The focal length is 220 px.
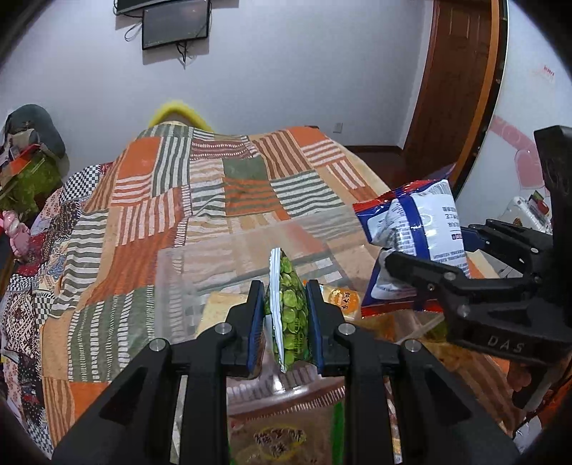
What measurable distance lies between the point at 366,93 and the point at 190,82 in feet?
4.544

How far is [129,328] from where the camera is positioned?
0.187m

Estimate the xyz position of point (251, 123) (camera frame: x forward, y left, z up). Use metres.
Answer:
(1.405, 0.253, 0.758)

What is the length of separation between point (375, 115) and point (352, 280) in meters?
1.984

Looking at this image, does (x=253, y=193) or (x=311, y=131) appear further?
(x=311, y=131)

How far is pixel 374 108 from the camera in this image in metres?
1.647

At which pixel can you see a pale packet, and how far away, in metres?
(218, 304), 0.189 metres

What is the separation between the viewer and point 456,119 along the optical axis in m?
1.275

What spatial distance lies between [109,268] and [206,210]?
23.6cm

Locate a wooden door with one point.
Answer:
(458, 79)

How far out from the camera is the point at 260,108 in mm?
1345

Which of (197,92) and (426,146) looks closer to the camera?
(197,92)

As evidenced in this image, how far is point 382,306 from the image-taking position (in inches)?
5.69

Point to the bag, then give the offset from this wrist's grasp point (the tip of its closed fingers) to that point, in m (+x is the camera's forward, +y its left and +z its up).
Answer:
(418, 229), offset (-0.004, -0.087, 0.036)

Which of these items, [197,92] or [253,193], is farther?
[197,92]

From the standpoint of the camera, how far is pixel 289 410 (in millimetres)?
146

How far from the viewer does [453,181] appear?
0.998m

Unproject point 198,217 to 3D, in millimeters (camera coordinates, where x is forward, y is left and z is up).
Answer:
(387, 165, 26)

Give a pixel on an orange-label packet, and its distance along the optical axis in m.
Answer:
(343, 299), 0.205 m

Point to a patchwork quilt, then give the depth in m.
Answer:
(161, 200), 0.428 m

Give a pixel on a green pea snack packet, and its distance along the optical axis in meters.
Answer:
(288, 315), 0.091 meters

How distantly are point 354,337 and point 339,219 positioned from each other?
189 mm

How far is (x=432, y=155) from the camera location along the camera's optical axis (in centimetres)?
165.4
